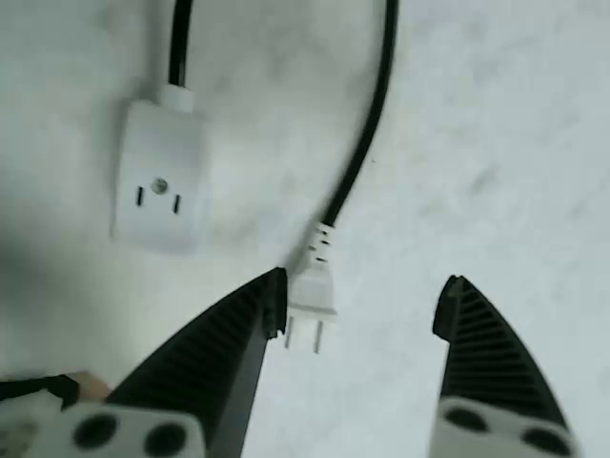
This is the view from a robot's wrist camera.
[request] Could you figure out which of the surface at column 310, row 338 and the surface at column 373, row 160 is farther away?
[reply] Comparing the surface at column 373, row 160 and the surface at column 310, row 338, the more distant object is the surface at column 310, row 338.
[request] the white outlet at column 161, row 180 further than 25 centimeters from cam
Return a boolean.
[reply] false
[request] Range to the surface at column 516, row 308 in cm?
[reply] The camera's distance to the surface at column 516, row 308 comes out to 20.2 centimeters.
[request] quick q: the surface at column 457, row 44 under 35 centimeters from the cam? Return a boolean.
[reply] true
